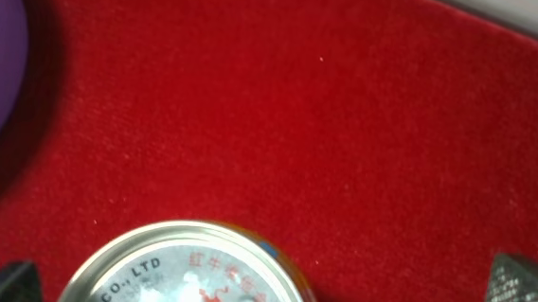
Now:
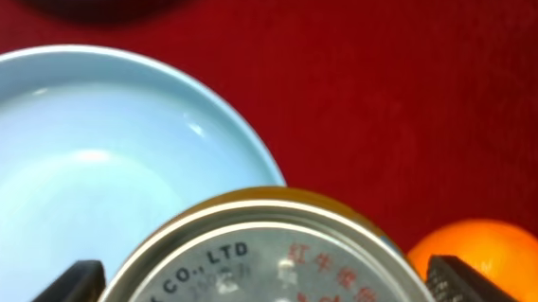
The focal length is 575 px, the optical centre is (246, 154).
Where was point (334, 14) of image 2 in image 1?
[206, 158]
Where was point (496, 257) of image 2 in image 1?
out of view
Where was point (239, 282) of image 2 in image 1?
moved
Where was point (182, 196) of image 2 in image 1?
out of view
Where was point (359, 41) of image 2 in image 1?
[245, 186]
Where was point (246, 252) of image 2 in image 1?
moved
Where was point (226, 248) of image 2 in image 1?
moved
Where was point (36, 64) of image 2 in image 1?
out of view
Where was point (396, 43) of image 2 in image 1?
[295, 177]
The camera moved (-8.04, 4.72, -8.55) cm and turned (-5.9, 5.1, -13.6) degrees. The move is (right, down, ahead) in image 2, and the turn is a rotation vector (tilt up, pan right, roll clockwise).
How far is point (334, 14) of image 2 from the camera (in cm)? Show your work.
Match in image 1: (206, 158)
Lens distortion: small
Corrected for the turn = (206, 158) rotated by (5.9, -5.1, 13.6) degrees = (161, 83)
Shift in x = 161 - 334 = -173 px
Pixels from centre = 161 - 246 = -85 px
Depth = (focal length * move right - pixels from centre * move ahead) / shift = (575 * (-8.04) - (-85) * (-8.55)) / (-173) = (-4623 - 726.75) / (-173) = -5349.75 / (-173) = 30.9 cm
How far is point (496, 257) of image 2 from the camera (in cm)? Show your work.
Match in image 1: out of view, so can't triangulate
Depth: about 24.0 cm
